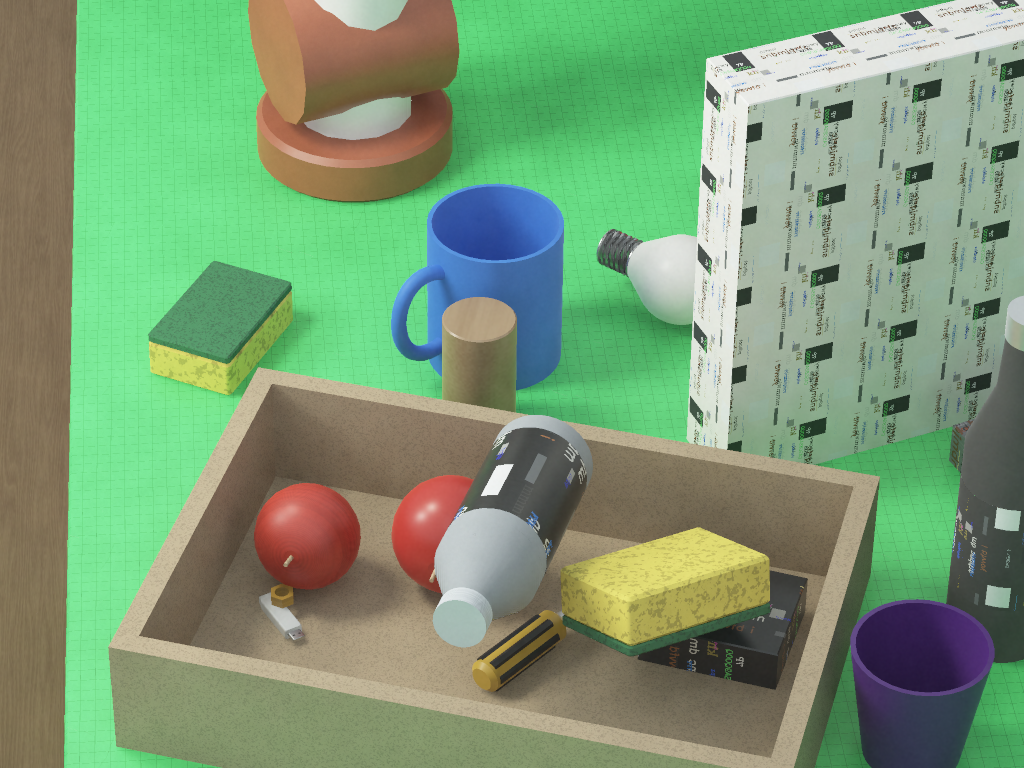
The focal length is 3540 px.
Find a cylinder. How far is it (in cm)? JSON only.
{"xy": [480, 353], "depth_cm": 214.7}
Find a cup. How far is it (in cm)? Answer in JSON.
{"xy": [918, 682], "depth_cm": 199.1}
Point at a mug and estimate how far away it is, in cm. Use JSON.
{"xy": [496, 264], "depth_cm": 217.6}
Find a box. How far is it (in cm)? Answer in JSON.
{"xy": [858, 232], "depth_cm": 208.3}
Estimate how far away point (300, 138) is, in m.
2.399
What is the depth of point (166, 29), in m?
2.571
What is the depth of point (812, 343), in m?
2.121
